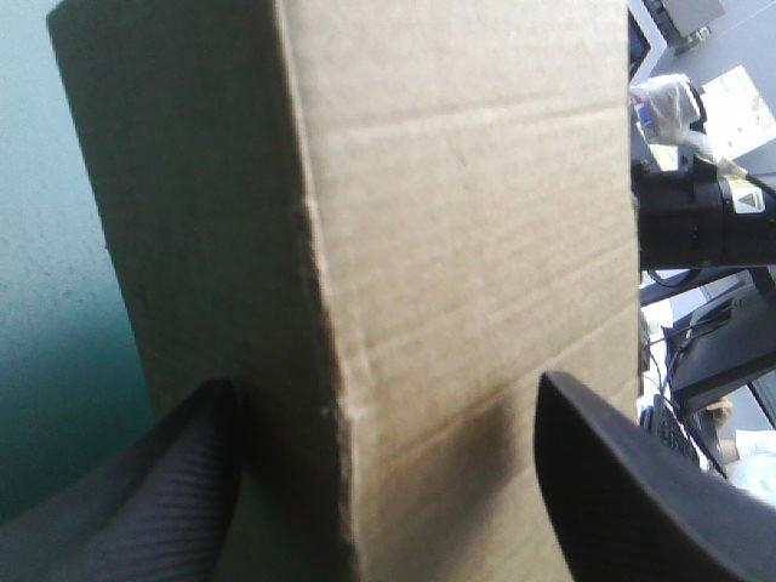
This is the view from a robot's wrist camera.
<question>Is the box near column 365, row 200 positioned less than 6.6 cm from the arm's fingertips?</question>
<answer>yes</answer>
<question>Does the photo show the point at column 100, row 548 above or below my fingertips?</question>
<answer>below</answer>
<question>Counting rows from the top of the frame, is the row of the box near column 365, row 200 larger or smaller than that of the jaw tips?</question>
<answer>smaller</answer>
